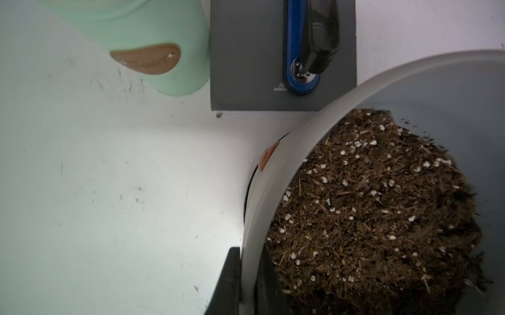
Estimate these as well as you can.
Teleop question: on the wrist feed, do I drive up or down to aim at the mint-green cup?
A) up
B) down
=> A)
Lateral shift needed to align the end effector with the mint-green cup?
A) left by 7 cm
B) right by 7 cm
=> A)
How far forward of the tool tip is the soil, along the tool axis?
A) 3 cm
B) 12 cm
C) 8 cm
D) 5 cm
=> A)
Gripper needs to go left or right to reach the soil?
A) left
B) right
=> B)
